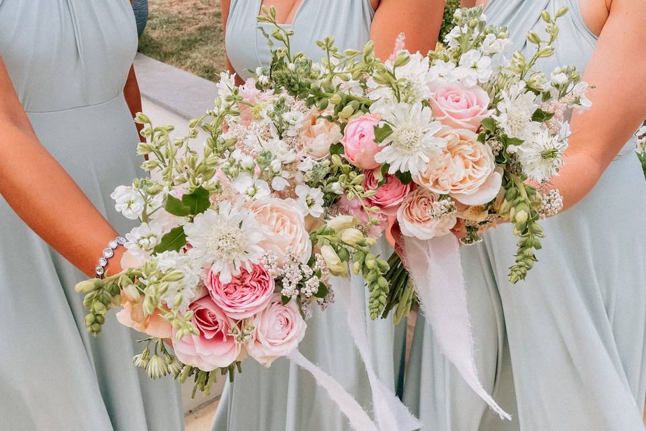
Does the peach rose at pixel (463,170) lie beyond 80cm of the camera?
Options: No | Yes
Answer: Yes
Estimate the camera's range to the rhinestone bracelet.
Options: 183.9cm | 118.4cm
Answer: 118.4cm
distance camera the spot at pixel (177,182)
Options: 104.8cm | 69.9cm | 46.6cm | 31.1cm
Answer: 104.8cm
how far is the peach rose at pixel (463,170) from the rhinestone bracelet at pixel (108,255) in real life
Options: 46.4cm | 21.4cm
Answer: 46.4cm
